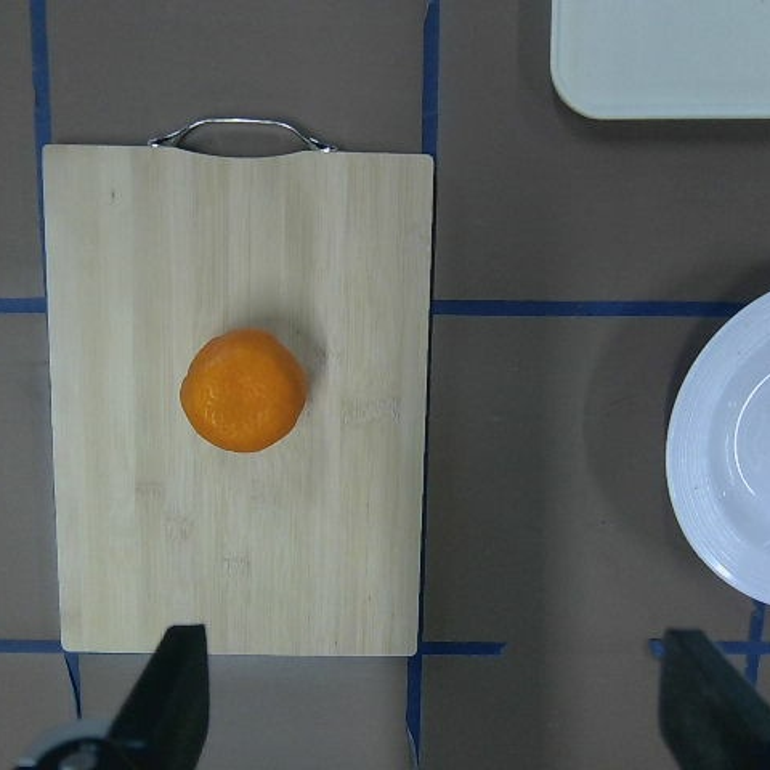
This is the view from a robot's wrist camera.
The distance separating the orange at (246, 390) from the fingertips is 10.9 inches.
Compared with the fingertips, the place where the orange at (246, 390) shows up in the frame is higher.
